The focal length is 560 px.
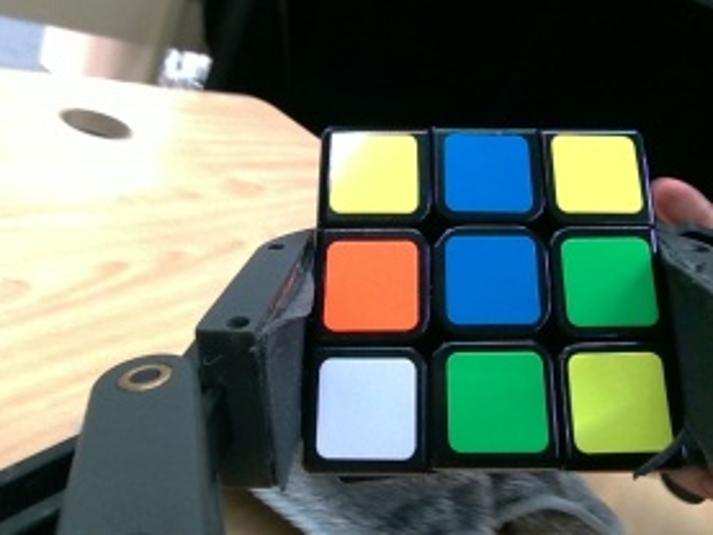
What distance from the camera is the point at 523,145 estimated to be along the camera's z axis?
9.9 centimetres

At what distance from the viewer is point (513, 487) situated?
234mm

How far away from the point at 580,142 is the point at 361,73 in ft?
4.472

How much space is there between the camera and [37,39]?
159.2cm

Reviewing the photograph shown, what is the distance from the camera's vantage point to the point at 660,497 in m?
0.327

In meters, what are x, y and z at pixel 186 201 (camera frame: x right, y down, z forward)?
(-0.115, -0.045, 0.401)

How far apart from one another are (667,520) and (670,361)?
29.9 cm

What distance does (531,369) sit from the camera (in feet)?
0.276

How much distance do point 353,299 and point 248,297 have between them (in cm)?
1.9

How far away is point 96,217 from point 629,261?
323mm

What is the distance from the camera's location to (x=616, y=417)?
0.080m

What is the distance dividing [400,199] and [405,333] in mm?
25

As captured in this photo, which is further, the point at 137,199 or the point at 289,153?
the point at 289,153

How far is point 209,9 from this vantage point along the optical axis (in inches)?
59.86

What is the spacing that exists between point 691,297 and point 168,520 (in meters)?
0.073

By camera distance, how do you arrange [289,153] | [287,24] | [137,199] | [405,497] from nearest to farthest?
1. [405,497]
2. [137,199]
3. [289,153]
4. [287,24]

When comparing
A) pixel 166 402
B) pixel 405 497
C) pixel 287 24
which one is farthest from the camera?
pixel 287 24

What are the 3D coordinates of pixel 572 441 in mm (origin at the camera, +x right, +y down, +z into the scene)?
(32, 26, 80)

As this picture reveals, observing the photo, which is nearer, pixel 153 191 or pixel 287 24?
pixel 153 191

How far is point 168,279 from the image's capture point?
12.70 inches

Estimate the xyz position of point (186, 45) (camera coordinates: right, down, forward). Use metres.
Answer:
(-0.529, -0.705, 1.831)

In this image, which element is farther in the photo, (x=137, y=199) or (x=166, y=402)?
(x=137, y=199)

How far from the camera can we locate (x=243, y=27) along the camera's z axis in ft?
4.704
